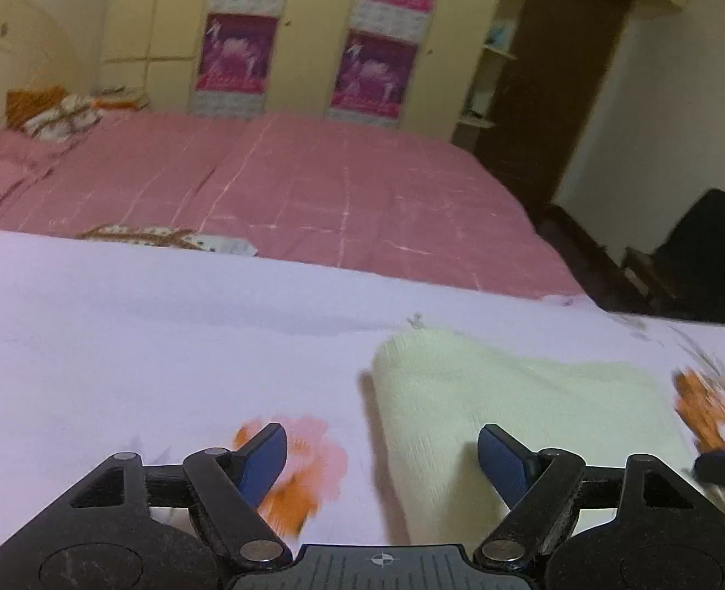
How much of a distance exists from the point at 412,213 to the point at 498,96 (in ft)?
6.80

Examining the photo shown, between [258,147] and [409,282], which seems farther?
[258,147]

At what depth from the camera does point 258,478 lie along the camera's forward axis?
0.342ft

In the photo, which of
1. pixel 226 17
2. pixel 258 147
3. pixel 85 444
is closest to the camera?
pixel 85 444

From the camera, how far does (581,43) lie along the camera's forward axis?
2268 mm

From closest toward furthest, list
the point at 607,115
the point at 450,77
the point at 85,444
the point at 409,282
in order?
the point at 85,444
the point at 409,282
the point at 450,77
the point at 607,115

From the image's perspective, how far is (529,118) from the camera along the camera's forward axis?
2651mm

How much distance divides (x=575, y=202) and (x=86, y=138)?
10.738 feet

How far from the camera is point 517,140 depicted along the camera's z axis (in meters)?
2.76

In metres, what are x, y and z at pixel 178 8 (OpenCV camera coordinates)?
(-0.964, -1.512, 1.599)

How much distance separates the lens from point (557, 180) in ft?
9.83

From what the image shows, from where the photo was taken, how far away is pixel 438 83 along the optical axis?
2067 mm

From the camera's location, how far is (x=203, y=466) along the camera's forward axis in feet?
0.28

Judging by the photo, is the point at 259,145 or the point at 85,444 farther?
the point at 259,145

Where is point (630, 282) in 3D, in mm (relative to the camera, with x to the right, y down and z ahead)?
(1653, -115, 2168)

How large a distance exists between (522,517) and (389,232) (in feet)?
2.89

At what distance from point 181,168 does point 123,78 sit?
1340 mm

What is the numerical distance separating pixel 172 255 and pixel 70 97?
1591 millimetres

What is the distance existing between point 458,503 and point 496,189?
4.807ft

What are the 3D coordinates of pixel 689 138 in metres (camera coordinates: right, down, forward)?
(2.014, -1.055, 1.837)

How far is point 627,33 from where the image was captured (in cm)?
218.1

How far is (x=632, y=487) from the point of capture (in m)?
0.07

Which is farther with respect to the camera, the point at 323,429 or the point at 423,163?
the point at 423,163
